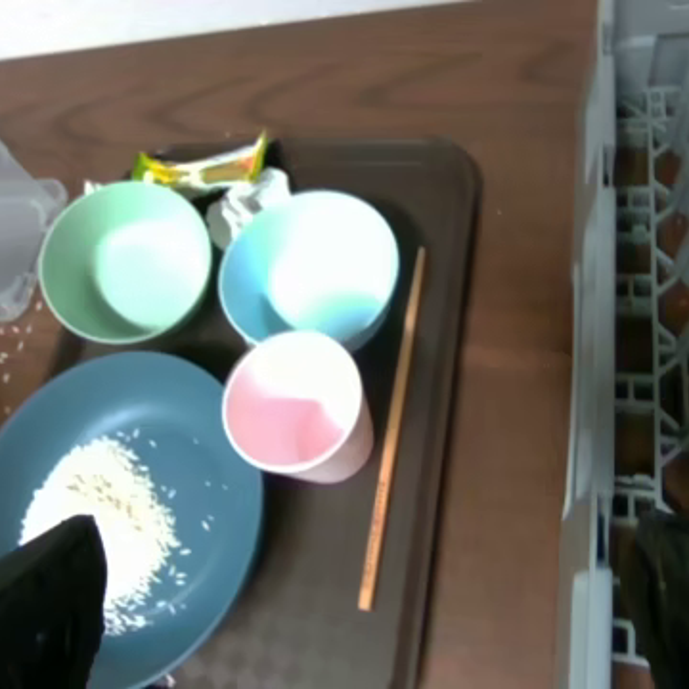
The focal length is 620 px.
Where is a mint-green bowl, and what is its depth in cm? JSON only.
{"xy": [123, 266], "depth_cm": 47.4}
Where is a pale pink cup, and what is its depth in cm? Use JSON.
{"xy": [297, 422], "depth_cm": 39.9}
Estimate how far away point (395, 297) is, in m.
0.431
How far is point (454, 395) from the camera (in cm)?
39.5
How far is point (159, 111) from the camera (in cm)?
56.9
